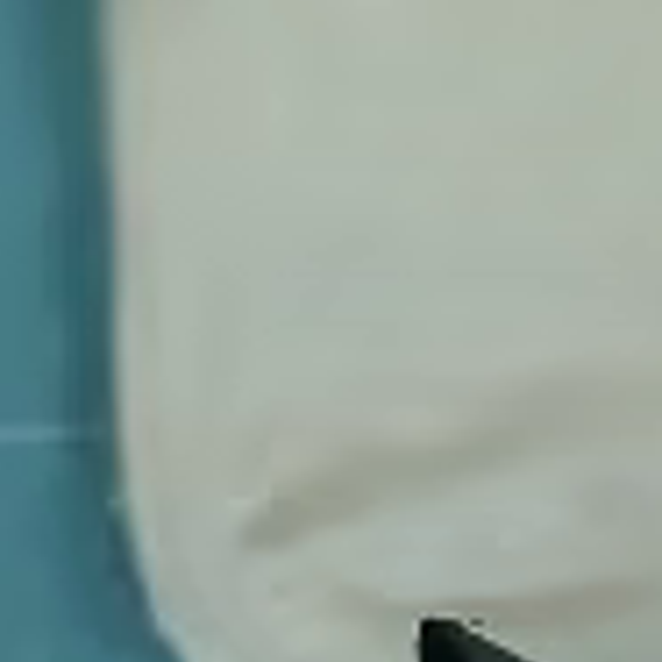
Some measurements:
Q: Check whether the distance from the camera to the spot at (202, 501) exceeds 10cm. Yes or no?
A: yes
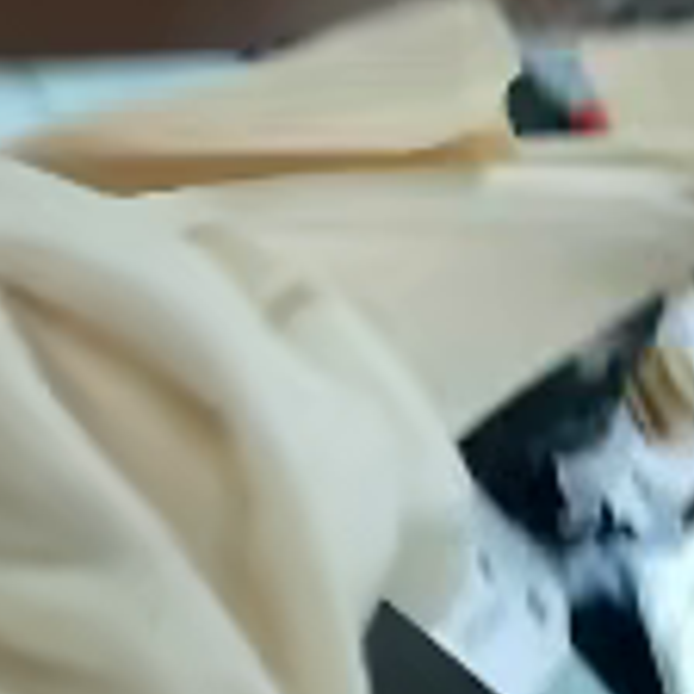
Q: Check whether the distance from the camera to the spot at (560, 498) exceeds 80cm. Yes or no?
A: yes
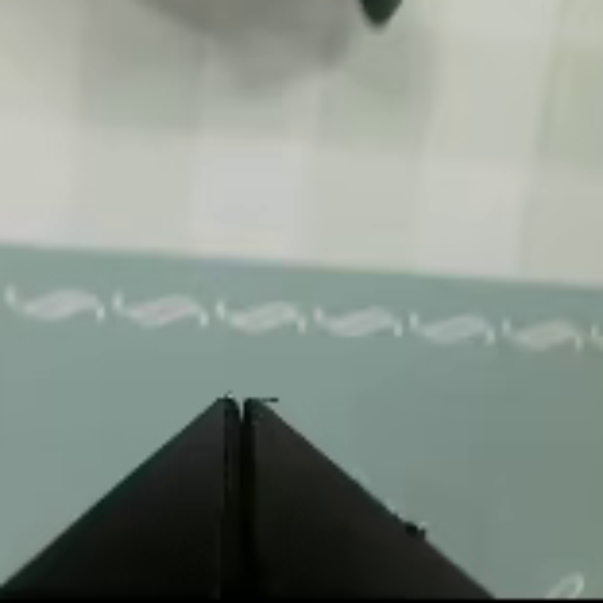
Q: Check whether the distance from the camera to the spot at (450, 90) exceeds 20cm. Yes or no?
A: yes
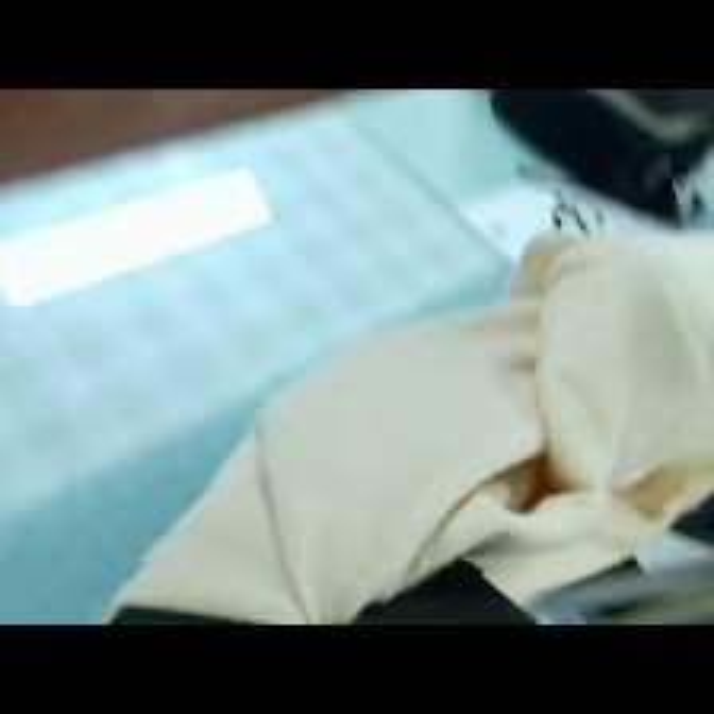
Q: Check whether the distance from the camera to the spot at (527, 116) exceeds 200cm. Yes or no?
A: no
